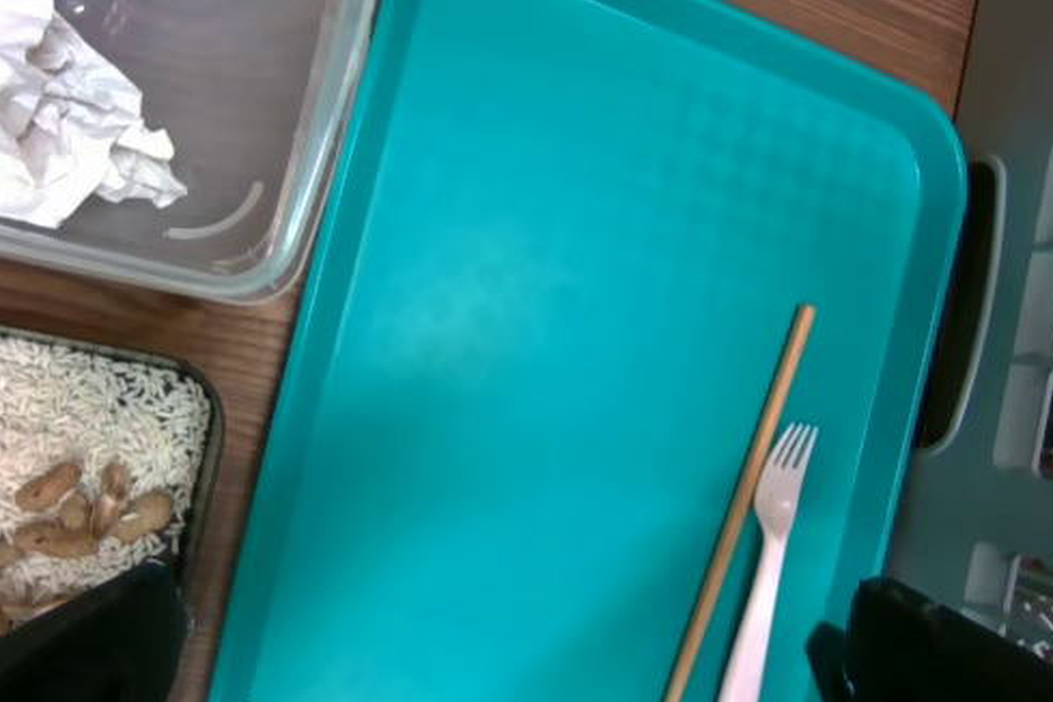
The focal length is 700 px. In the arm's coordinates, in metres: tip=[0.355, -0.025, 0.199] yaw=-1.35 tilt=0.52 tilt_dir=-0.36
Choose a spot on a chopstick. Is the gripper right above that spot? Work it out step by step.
Chopstick: at (746, 485)
Where the gripper would land: (367, 421)
Gap right in the image ~ 0.179 m
Gap up in the image ~ -0.035 m
Image right, in the arm's axes = (cos(yaw), sin(yaw)) = (cos(-1.35), sin(-1.35)) = (0.219, -0.976)
Image up, in the arm's axes = (-sin(yaw), cos(yaw)) = (0.976, 0.219)
Move = gap right * image right + gap up * image up = 0.179 * (0.219, -0.976) + (-0.035) * (0.976, 0.219) = (0.005, -0.182) m
Goal = tip + move = (0.355, -0.025) + (0.005, -0.182) = (0.360, -0.207) m
Distance to move = sqrt(0.005**2 + (-0.182)**2) = 0.182 m
Lined up (within 0.02 m)? 0.182 >= 0.02, so no
